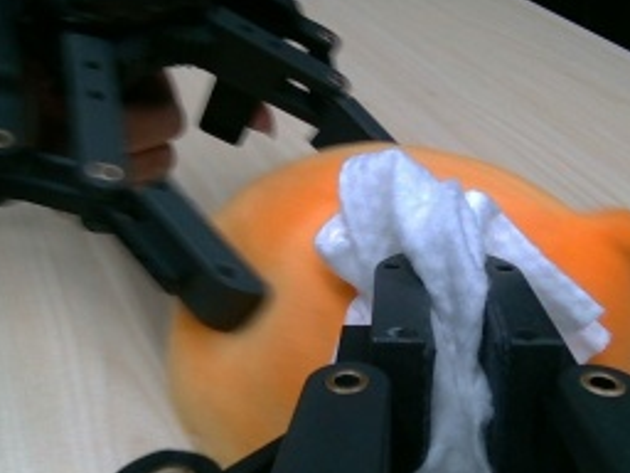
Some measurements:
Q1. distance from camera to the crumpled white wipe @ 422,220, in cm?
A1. Somewhere near 9.5cm.

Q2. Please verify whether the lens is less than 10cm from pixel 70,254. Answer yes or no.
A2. No

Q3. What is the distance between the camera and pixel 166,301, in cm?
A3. About 25.5cm from the camera.

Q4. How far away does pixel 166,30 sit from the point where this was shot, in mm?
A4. I'd estimate 172mm.

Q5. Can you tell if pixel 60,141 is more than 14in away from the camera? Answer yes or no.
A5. No

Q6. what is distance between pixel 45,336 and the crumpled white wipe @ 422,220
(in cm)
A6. That's roughly 20.0cm.

